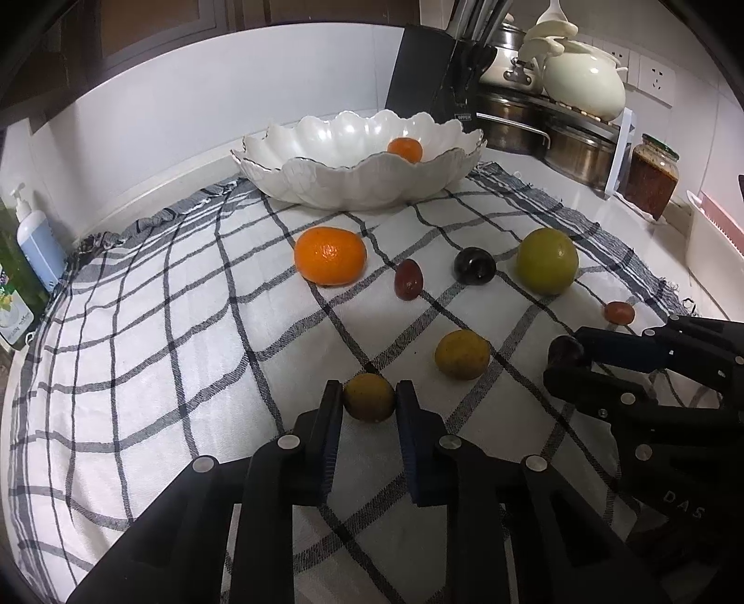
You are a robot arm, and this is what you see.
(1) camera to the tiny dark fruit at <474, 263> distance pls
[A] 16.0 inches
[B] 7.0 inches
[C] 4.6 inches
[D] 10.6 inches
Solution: B
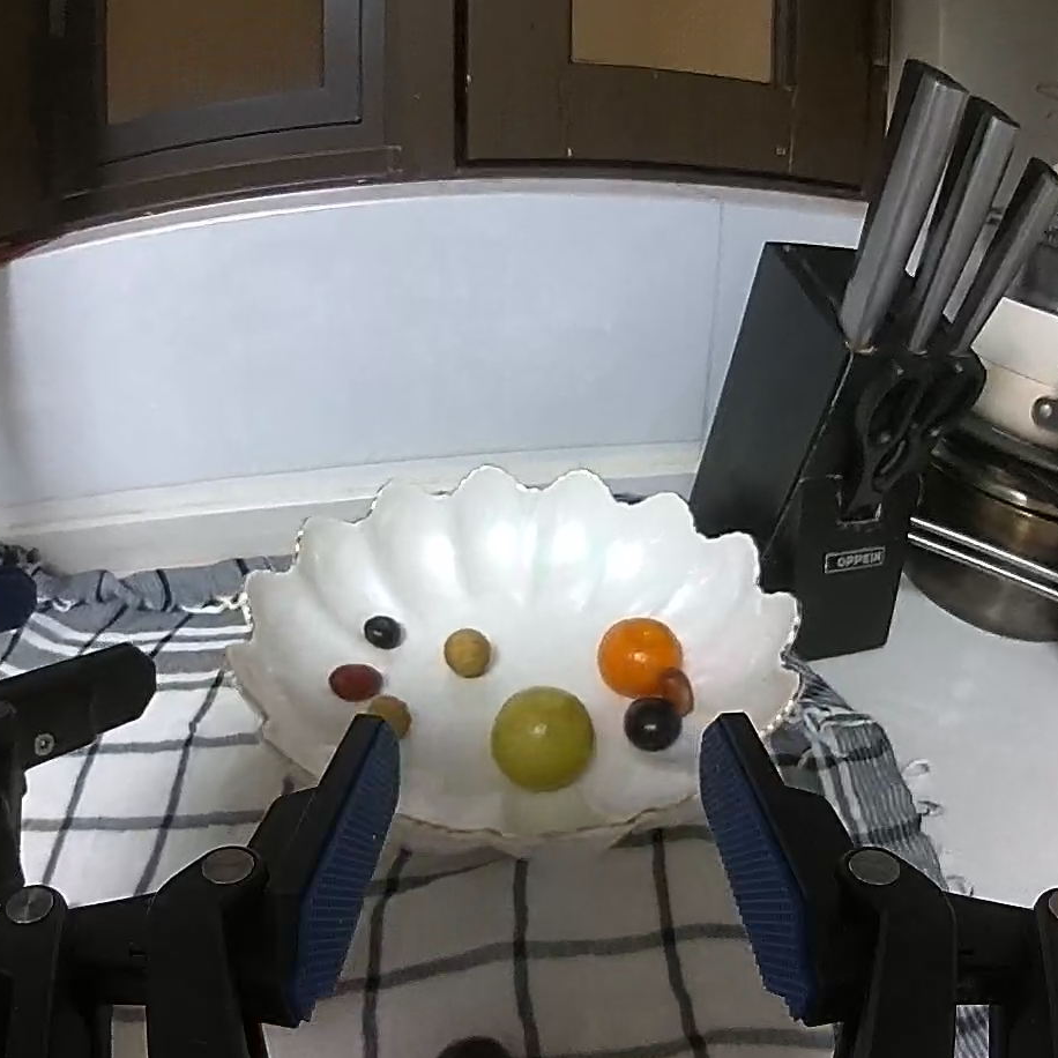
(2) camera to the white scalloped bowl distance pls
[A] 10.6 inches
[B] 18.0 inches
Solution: B
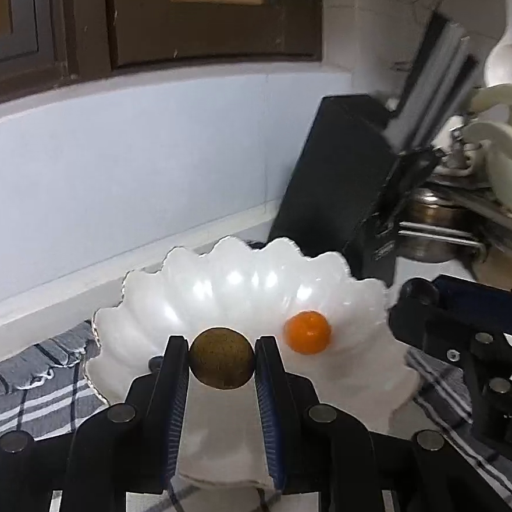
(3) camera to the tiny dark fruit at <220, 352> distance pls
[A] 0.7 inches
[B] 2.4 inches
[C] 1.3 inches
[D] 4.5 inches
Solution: D
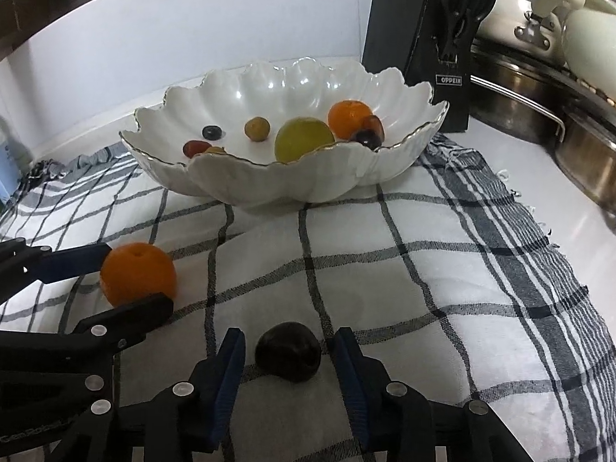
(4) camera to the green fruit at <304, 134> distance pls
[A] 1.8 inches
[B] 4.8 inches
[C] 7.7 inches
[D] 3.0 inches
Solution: C
